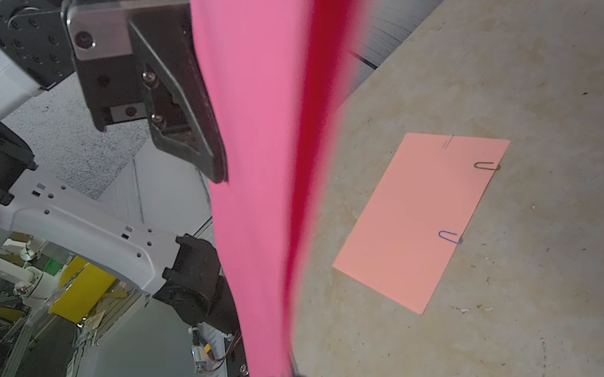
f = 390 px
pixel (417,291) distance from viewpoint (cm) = 41.1
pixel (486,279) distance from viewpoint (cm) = 37.0
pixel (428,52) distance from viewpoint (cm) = 61.8
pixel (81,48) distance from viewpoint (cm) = 16.5
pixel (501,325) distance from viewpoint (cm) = 34.2
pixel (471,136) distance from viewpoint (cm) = 46.9
